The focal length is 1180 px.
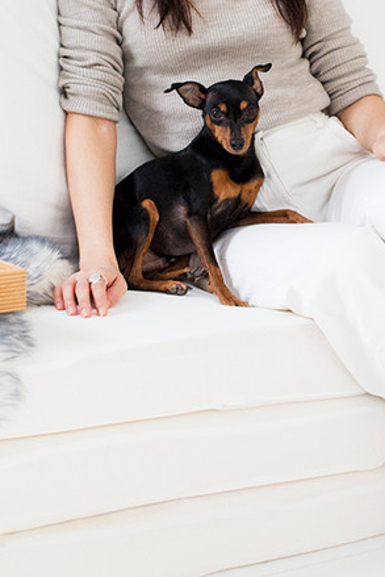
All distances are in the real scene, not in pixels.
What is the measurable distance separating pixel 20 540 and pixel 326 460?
455mm

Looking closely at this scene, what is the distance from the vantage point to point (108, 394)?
61.2 inches

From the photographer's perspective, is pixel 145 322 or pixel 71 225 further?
pixel 71 225

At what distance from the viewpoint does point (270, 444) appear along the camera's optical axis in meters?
1.68

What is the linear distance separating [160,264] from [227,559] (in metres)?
0.51

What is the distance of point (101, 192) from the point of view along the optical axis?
192cm

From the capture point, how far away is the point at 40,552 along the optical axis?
5.14 ft

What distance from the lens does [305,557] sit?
5.77 ft

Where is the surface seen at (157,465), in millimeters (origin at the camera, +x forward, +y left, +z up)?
(1606, 47, -234)

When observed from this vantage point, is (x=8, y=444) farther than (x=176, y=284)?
No

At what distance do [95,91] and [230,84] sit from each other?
23cm

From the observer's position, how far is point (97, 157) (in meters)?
1.95

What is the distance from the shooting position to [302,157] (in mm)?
2066

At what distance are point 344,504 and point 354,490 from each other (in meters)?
0.02

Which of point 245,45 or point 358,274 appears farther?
point 245,45

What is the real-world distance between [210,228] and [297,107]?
349 mm

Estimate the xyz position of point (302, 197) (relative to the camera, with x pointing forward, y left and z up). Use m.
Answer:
(2.07, -0.19, 0.16)

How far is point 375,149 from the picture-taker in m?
2.05

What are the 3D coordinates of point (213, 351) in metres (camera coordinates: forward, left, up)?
(1.62, -0.03, -0.08)

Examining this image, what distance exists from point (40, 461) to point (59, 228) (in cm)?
56

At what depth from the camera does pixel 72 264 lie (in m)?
1.96
